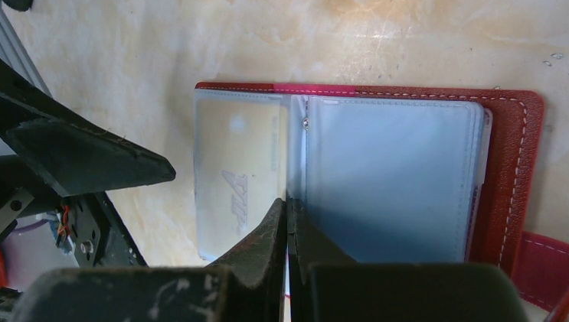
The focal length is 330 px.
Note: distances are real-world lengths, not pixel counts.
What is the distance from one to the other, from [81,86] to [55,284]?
0.33m

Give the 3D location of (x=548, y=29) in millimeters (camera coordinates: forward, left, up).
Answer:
(85, -72, 36)

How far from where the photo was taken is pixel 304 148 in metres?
0.14

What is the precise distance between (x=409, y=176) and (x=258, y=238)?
0.176 feet

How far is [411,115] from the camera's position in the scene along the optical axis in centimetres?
10.6

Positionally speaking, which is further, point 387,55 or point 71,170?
point 71,170

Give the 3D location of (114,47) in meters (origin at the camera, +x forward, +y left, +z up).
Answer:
(0.252, 0.127, 0.086)

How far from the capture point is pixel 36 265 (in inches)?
20.04

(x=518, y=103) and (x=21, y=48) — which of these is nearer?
(x=518, y=103)

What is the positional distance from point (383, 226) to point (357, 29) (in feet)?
0.24

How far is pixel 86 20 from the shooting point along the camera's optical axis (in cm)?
27.7

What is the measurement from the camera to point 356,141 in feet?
0.39

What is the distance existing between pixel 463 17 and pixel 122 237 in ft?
0.98

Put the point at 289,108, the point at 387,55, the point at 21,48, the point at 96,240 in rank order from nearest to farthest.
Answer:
the point at 387,55 → the point at 289,108 → the point at 96,240 → the point at 21,48

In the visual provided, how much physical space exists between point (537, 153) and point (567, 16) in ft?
0.12

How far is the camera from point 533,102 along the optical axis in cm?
8.9

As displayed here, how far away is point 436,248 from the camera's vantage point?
0.348ft

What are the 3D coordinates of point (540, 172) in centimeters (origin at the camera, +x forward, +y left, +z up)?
(9.1, -7.4, -0.3)

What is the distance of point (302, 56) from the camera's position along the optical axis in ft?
0.46

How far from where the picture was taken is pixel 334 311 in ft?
0.11

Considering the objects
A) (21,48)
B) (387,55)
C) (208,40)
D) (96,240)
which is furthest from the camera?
(21,48)

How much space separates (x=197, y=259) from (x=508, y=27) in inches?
8.12

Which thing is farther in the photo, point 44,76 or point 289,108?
point 44,76
